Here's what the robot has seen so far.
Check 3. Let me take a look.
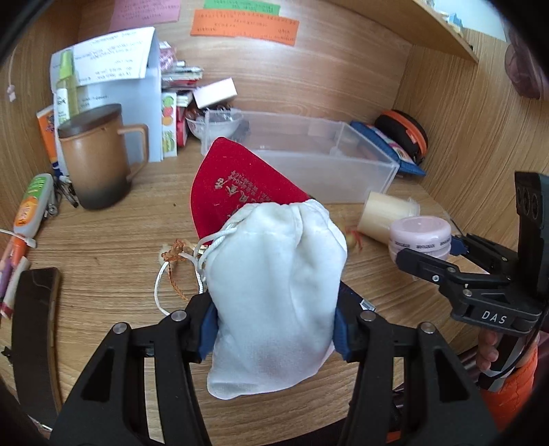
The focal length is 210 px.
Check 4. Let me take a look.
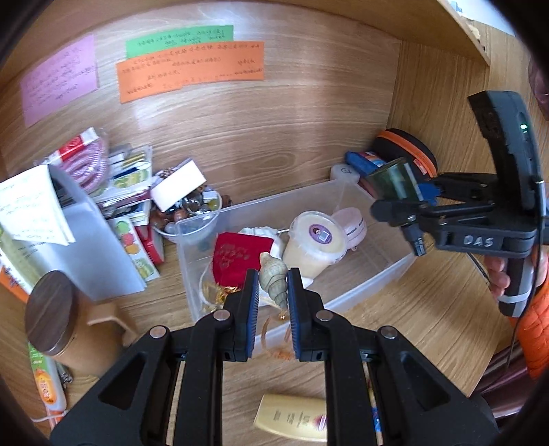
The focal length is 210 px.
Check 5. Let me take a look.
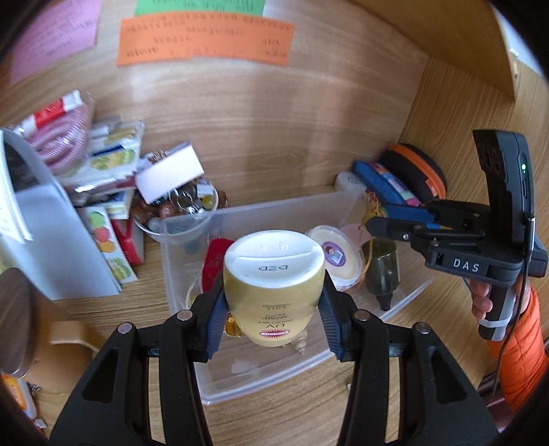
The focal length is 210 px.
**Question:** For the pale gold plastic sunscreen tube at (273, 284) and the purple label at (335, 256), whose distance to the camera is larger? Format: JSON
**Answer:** {"answer": "purple label"}

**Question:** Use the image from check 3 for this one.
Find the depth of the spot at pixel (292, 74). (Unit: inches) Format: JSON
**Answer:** {"answer_in": 14.5}

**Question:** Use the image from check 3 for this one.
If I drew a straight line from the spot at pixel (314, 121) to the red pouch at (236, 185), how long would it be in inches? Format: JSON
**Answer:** {"answer_in": 11.3}

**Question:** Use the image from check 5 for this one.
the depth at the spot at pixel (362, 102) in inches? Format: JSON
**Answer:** {"answer_in": 12.0}

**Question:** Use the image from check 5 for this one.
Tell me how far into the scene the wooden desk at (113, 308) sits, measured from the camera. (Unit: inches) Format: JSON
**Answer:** {"answer_in": 6.6}

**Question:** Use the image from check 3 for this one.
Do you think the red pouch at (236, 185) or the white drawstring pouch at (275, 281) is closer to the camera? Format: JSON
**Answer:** {"answer": "white drawstring pouch"}

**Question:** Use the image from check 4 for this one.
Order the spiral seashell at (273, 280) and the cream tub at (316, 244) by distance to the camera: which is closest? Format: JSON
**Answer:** {"answer": "spiral seashell"}

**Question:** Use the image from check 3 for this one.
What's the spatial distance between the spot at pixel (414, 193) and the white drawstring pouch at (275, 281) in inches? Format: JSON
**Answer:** {"answer_in": 16.9}

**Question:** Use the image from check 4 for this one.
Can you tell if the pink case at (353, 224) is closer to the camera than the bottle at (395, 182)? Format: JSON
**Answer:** {"answer": false}

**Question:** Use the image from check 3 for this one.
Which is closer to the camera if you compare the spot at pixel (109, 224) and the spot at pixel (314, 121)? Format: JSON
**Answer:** {"answer": "spot at pixel (109, 224)"}

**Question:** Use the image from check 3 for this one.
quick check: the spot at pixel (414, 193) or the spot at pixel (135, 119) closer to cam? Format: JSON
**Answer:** {"answer": "spot at pixel (135, 119)"}

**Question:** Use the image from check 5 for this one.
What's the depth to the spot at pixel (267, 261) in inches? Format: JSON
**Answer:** {"answer_in": 4.0}

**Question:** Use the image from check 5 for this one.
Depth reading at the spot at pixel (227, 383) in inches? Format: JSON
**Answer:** {"answer_in": 5.9}

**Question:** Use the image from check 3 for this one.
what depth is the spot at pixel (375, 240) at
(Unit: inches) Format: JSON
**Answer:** {"answer_in": 9.7}

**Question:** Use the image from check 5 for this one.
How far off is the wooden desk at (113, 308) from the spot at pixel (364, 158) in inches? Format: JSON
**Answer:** {"answer_in": 19.6}

